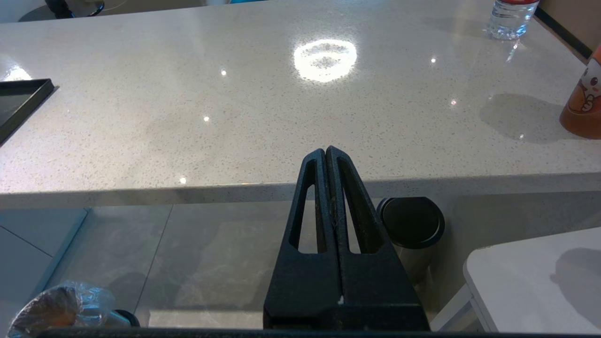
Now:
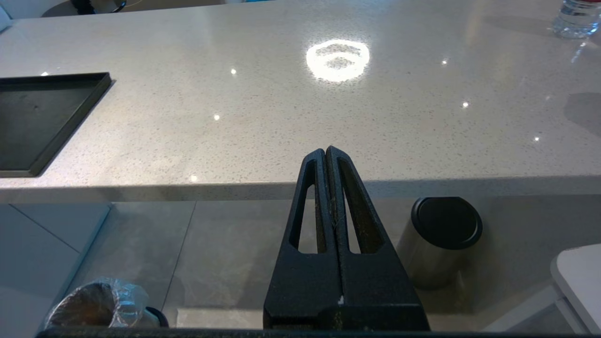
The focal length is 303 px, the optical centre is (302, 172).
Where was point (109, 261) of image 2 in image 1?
[84, 264]
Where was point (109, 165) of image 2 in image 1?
[35, 172]
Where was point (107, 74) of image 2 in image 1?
[48, 80]
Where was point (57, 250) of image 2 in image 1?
[27, 255]
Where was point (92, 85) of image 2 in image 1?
[31, 91]
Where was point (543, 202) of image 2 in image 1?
[493, 200]
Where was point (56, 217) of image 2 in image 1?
[26, 222]
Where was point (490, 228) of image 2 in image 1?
[453, 227]
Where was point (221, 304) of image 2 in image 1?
[193, 306]
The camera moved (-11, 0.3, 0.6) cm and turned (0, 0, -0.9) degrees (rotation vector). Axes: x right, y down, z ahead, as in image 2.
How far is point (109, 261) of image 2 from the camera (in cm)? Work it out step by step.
Match in image 1: (84, 264)
Lens distortion: small
Corrected for the turn = (84, 264) rotated by (0, 0, 0.9) degrees = (83, 261)
Disparity in x = 83 - 109 = -26 px
Pixels from centre = 83 - 302 = -219 px
Depth = (focal length × move right - pixels from centre × move ahead) / disparity = (303 × (-11) - (-219) × 0.6) / (-26) = (-3333 - (-131.4)) / (-26) = -3201.6 / (-26) = 123.1 cm
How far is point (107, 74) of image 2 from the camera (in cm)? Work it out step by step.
Match in image 1: (48, 80)
Lens distortion: small
Corrected for the turn = (48, 80) rotated by (0, 0, 0.9) degrees = (49, 76)
Disparity in x = 49 - 107 = -58 px
Pixels from centre = 49 - 302 = -253 px
Depth = (focal length × move right - pixels from centre × move ahead) / disparity = (303 × (-11) - (-253) × 0.6) / (-58) = (-3333 - (-151.8)) / (-58) = -3181.2 / (-58) = 54.8 cm
